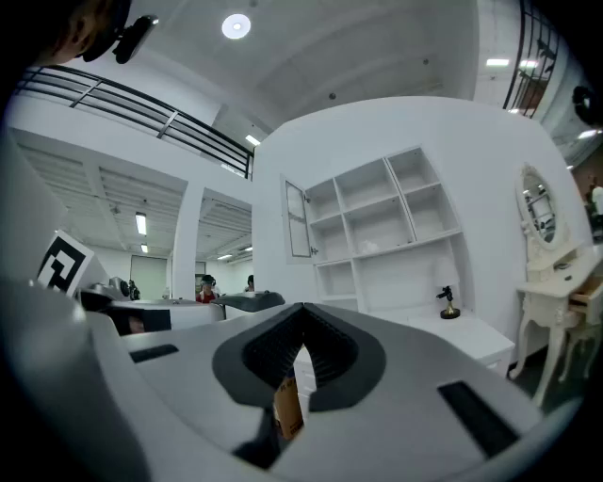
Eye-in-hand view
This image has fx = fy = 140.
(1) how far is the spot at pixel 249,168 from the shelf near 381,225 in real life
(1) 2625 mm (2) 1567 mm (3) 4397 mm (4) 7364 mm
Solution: 1
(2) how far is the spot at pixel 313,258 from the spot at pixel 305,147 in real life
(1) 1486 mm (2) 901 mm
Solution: 1
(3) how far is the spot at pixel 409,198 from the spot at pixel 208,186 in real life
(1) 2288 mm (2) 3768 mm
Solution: 1
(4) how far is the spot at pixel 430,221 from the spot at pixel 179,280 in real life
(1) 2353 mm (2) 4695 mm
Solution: 1
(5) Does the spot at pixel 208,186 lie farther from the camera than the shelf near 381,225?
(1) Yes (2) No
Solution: 1
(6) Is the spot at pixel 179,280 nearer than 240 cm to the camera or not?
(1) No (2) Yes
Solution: 2
